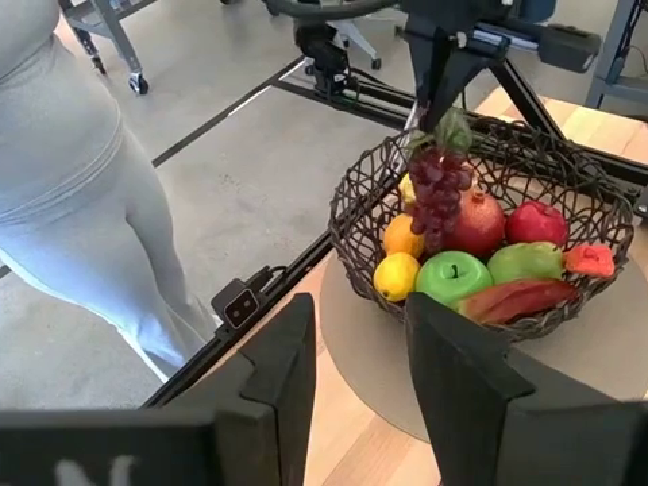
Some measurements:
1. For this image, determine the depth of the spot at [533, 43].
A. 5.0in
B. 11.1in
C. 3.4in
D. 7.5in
B. 11.1in
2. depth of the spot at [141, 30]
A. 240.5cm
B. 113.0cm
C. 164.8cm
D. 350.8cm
D. 350.8cm
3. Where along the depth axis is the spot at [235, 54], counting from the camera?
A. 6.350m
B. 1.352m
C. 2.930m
C. 2.930m
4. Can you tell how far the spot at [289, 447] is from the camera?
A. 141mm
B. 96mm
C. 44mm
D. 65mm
D. 65mm
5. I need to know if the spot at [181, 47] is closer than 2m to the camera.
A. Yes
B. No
B. No
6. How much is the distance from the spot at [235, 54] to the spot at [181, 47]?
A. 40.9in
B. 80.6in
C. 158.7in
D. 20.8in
D. 20.8in
